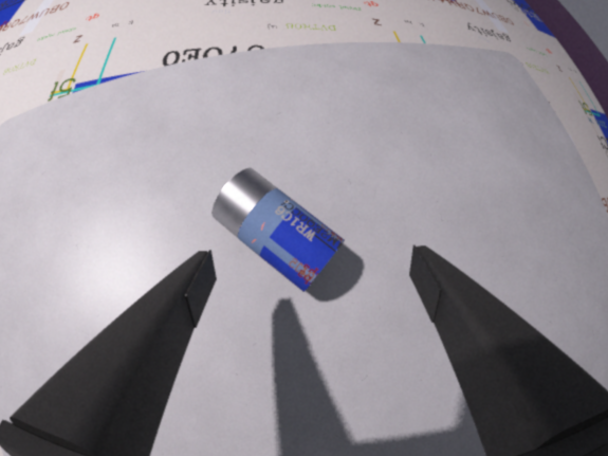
**what's the real distance point column 112, row 220 to the battery located at column 275, row 228
A rough figure will do.**
about 4 inches

**what's the real distance point column 325, row 343 to point column 593, row 352
A rough figure will do.**
about 9 inches

**what's the real distance point column 458, row 257 to point column 542, row 154
A rough figure will do.**
about 6 inches

**what's the real distance point column 552, row 139 to point column 105, row 67
A rough figure will do.**
about 17 inches

**Can you tell how far point column 552, row 139 is from the camera? A rough figure will do.**
about 10 inches

**Work out how far the battery located at column 275, row 228 is from the camera's viewpoint. A rough figure will do.**
about 6 inches

**Where along the depth axis is point column 458, row 257, counting from the camera? A rough figure will do.**
about 7 inches

